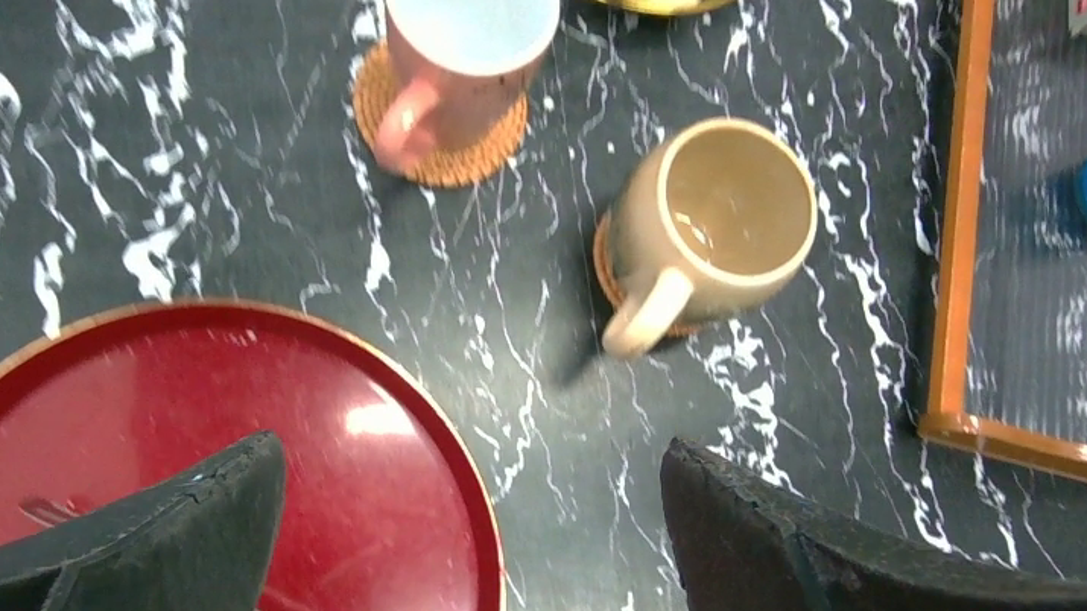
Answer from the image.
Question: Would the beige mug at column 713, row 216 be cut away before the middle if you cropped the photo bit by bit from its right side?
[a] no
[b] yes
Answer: [b]

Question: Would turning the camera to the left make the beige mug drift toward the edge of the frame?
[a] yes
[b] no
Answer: [a]

